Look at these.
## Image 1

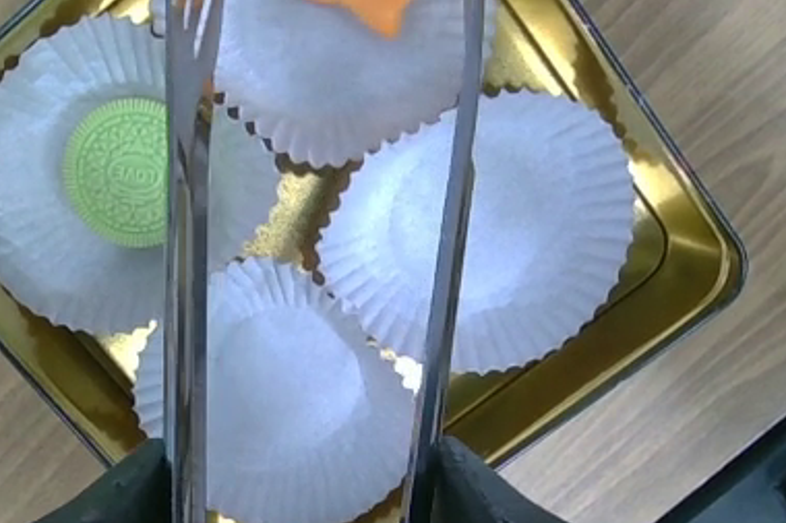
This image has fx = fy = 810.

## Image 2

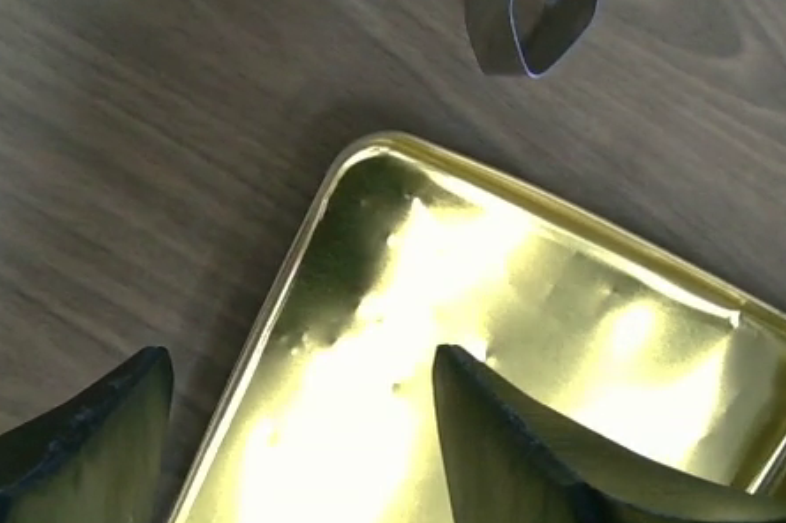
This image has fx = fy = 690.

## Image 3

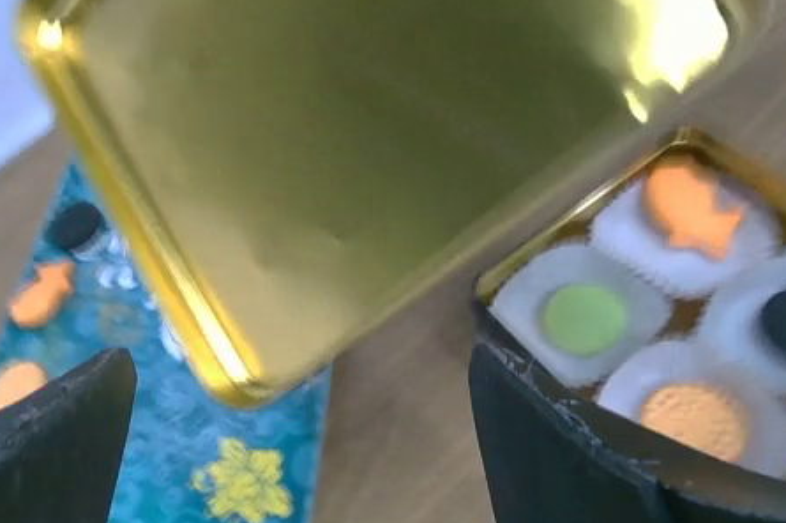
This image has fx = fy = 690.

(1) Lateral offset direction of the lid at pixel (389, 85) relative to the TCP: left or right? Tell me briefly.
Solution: Right, no doubt.
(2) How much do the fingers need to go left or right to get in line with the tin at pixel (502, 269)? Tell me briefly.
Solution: For the tin at pixel (502, 269): 124 mm right.
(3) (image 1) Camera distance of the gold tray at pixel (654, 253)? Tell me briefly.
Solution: 246 mm from the camera.
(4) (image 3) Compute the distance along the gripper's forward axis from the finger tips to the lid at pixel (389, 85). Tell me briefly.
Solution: 86 mm.
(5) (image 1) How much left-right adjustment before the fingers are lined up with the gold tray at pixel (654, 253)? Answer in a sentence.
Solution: It's 108 mm right.
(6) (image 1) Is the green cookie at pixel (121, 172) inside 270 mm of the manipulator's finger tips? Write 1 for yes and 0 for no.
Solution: 1
